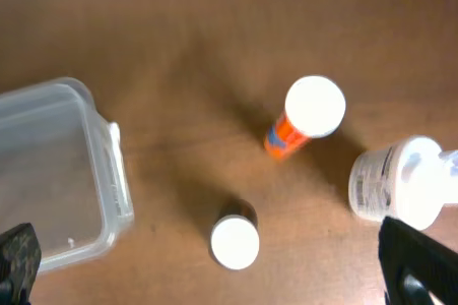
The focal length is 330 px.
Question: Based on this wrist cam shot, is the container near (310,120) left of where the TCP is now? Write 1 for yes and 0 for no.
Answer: 0

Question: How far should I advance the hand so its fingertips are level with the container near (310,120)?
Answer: 4 inches

